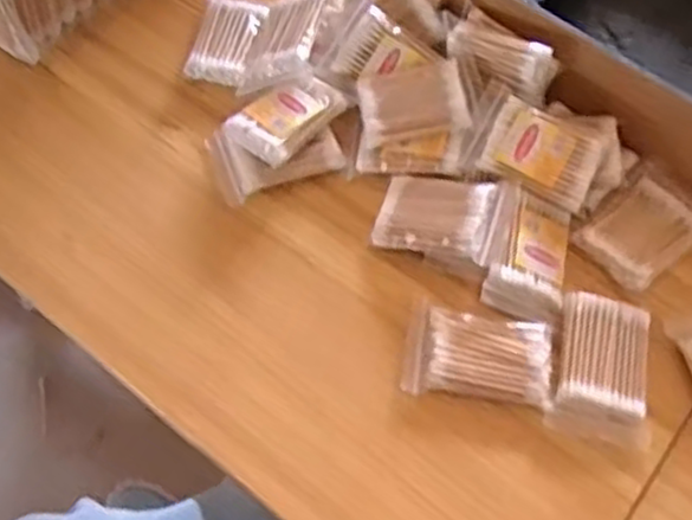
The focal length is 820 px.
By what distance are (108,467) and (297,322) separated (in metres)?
0.620

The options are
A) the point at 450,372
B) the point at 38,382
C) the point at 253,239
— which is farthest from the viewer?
the point at 38,382

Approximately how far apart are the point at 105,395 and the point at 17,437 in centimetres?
14.3

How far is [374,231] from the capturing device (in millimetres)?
564

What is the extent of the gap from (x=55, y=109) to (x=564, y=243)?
0.392m

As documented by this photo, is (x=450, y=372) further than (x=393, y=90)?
No

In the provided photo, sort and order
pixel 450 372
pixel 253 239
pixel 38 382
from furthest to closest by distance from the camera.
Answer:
pixel 38 382 > pixel 253 239 > pixel 450 372

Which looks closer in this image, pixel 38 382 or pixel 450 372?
pixel 450 372

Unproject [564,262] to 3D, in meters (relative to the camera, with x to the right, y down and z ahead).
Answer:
(0.151, 0.001, 0.575)

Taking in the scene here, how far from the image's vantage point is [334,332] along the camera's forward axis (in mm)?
546

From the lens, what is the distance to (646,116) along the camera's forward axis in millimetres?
569

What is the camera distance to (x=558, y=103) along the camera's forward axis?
61.0 cm

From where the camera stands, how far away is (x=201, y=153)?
1.947 ft

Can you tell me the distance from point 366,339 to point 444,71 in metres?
0.200

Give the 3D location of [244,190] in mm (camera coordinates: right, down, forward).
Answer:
(-72, -50, 577)

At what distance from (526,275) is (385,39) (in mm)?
198

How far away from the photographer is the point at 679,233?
576 mm

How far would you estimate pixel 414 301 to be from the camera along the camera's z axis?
0.546 m

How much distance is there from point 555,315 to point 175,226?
0.875 feet

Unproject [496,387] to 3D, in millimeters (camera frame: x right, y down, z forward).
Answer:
(93, 79, 520)

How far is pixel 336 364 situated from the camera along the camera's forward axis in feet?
1.768

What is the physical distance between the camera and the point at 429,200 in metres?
0.567
